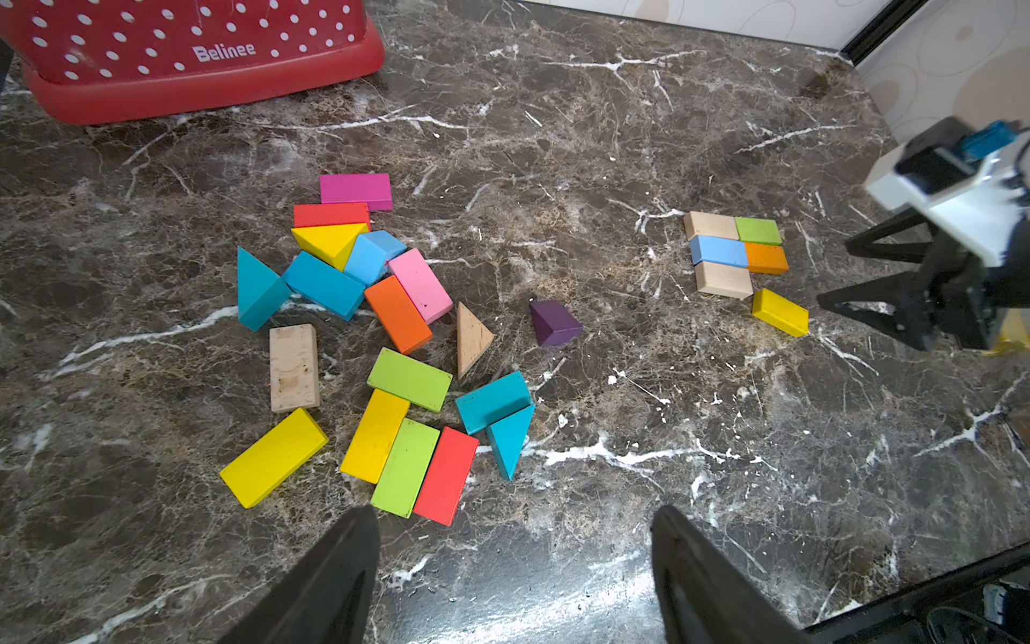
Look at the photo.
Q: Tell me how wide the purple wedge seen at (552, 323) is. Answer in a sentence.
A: The real-world width of the purple wedge seen at (552, 323) is close to 37 millimeters.
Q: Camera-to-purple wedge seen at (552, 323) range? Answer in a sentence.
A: From where the picture was taken, the purple wedge seen at (552, 323) is about 310 millimeters away.
